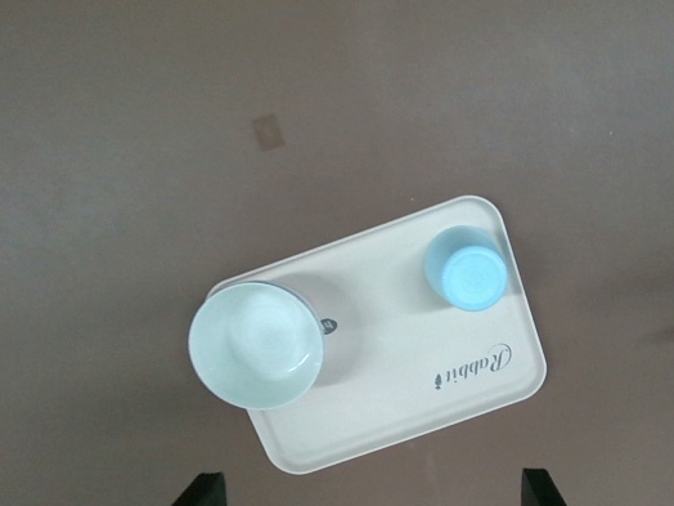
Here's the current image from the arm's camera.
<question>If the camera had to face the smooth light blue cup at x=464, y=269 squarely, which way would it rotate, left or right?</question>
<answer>right</answer>
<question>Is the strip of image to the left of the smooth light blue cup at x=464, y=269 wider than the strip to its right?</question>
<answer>yes</answer>
